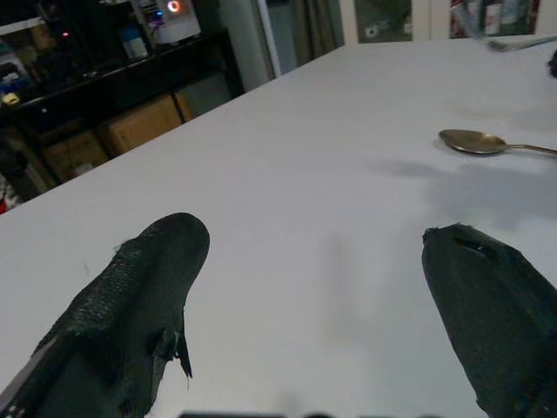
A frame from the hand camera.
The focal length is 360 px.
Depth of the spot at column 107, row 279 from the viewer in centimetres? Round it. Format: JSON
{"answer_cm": 7}
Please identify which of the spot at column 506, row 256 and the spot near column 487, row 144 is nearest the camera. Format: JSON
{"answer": "spot at column 506, row 256"}
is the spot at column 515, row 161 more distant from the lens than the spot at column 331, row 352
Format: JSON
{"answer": true}
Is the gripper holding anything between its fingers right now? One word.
No
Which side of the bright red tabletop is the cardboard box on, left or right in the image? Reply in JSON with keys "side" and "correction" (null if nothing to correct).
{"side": "left", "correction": "The tabletop is white, not bright red."}
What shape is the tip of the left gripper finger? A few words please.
Rounded, blunt tip
